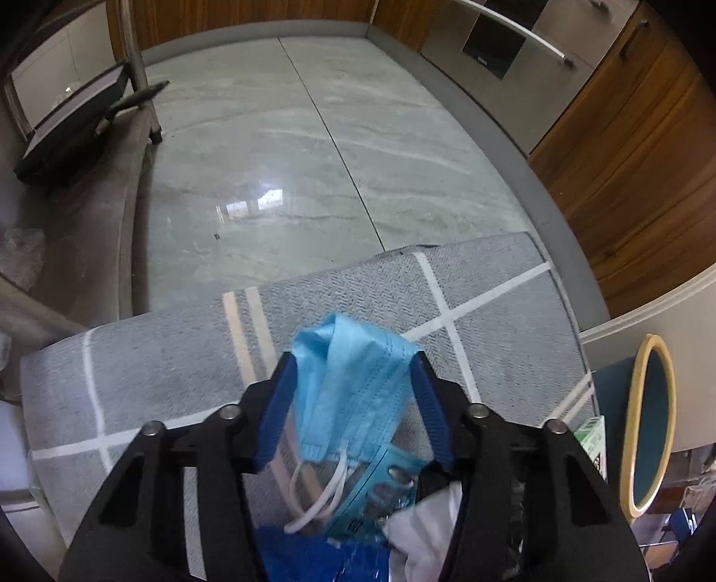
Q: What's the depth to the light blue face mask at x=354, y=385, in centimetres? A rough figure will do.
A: 12
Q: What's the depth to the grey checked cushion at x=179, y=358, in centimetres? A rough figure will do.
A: 13
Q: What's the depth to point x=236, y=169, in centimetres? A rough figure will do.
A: 47
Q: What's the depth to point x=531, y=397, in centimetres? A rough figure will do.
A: 17
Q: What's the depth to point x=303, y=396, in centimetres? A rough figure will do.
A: 12
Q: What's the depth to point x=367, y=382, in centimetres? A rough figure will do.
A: 12
